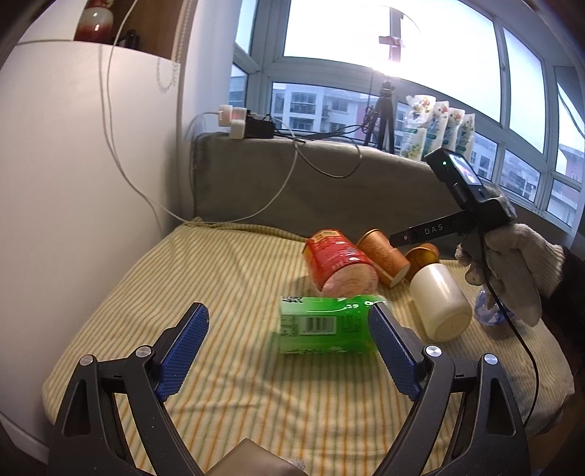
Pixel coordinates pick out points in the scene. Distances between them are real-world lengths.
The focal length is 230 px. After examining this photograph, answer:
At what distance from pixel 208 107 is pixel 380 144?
0.486 m

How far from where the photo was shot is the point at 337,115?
107.6 cm

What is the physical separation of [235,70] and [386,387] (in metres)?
1.173

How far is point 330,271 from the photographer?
9.94 inches

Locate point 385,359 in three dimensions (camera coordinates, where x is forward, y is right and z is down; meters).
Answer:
(0.084, 0.043, 0.051)

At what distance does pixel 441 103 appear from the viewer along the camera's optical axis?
471 mm

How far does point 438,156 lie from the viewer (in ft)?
0.650

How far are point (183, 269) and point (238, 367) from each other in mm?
196

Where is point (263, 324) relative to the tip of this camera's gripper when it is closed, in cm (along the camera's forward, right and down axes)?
(12.6, -3.0, 6.2)

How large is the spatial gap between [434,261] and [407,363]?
0.319m

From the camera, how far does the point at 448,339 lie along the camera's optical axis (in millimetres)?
222

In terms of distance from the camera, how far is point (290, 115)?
108.8 centimetres

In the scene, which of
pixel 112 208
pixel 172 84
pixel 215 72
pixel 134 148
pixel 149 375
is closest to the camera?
pixel 149 375

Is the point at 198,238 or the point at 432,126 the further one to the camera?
the point at 432,126

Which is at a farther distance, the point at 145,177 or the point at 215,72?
the point at 215,72

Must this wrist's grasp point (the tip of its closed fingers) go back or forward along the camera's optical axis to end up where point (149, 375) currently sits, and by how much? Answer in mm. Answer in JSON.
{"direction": "back", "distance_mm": 71}

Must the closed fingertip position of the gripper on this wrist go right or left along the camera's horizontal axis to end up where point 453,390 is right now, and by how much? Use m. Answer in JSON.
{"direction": "right", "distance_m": 0.060}

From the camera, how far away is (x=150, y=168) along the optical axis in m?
0.379

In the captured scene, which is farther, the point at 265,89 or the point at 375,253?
the point at 265,89

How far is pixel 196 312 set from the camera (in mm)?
98

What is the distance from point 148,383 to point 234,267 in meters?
0.303

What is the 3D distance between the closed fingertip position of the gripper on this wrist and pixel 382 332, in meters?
0.059

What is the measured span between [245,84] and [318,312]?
1.163m

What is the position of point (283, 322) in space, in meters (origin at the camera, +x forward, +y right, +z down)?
(0.200, -0.005, 0.072)

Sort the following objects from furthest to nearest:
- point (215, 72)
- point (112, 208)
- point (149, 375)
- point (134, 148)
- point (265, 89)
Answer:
point (265, 89) → point (215, 72) → point (134, 148) → point (112, 208) → point (149, 375)

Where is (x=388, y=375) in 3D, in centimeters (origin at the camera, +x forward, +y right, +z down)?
(19.6, 10.8, 14.2)

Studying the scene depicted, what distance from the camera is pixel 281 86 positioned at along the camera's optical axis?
1009 mm
